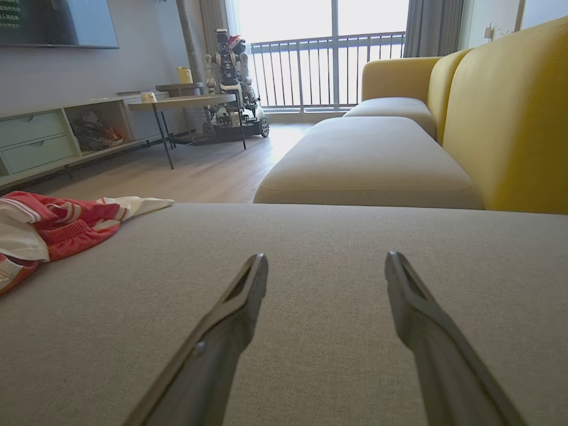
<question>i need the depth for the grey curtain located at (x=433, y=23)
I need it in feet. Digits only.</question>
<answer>9.9</answer>
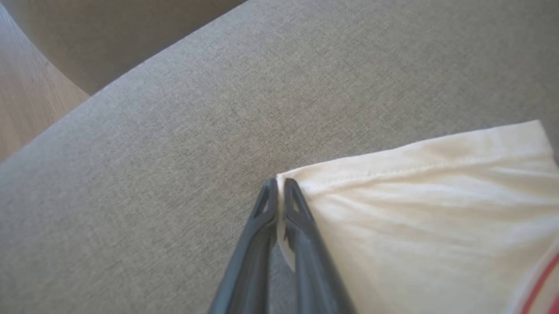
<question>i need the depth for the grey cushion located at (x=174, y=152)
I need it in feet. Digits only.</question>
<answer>0.3</answer>
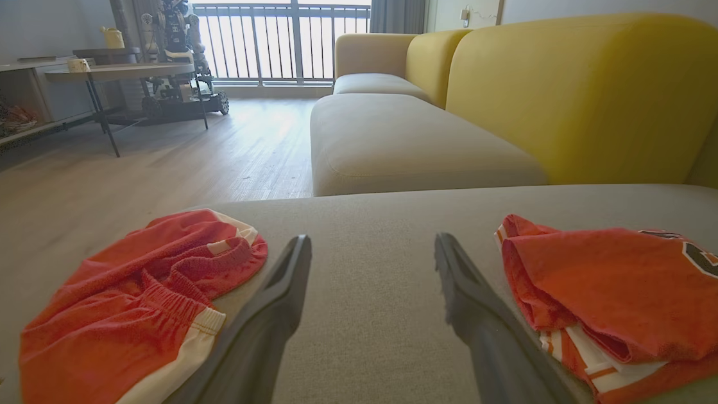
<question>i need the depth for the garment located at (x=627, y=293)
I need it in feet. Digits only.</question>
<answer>0.8</answer>
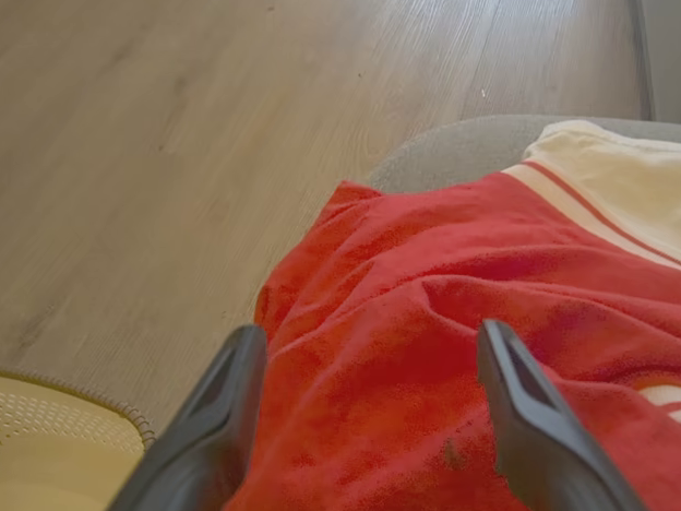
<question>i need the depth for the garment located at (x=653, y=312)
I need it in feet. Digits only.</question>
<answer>0.5</answer>
